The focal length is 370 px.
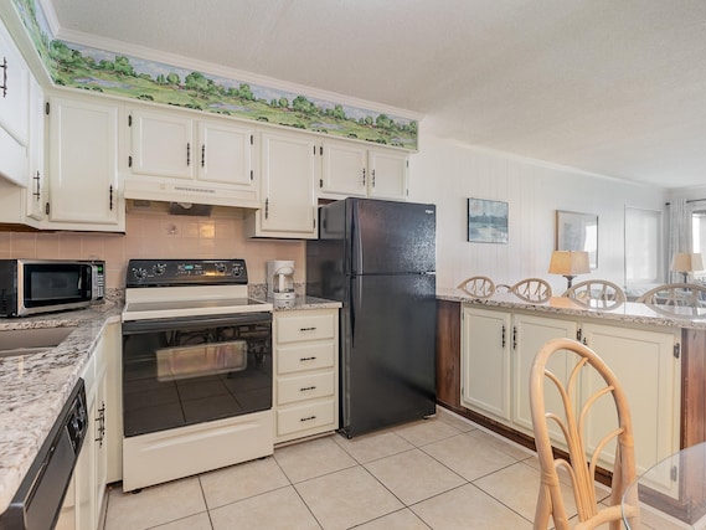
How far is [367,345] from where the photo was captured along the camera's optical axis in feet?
8.14

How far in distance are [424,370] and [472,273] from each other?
1750mm

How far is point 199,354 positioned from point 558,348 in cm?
172

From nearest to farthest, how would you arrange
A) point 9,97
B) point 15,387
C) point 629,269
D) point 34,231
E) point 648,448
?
point 15,387, point 9,97, point 648,448, point 34,231, point 629,269

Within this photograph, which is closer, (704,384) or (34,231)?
(704,384)

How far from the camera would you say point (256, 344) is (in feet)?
7.08

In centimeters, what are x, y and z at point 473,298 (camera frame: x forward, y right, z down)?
(265, 84, 23)

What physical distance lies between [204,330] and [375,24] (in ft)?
6.24

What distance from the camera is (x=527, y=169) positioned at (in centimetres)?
467

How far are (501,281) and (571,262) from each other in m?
0.73

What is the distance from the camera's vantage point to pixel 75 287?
6.47 ft

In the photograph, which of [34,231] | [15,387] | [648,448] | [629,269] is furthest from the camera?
[629,269]

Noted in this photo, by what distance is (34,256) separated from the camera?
2163mm

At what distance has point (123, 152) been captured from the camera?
2.17 m

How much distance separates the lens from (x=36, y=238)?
7.15ft

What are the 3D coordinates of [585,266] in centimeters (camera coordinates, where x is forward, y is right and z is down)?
(422, 254, 1)

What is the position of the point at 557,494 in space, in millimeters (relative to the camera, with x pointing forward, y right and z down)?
(801, 428, 482)

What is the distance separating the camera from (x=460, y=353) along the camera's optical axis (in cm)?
279

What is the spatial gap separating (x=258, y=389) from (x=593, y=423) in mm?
1832

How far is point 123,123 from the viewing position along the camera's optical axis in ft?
7.12

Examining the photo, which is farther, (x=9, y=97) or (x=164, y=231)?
(x=164, y=231)

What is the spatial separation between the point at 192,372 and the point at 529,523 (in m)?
1.76

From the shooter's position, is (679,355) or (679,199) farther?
(679,199)
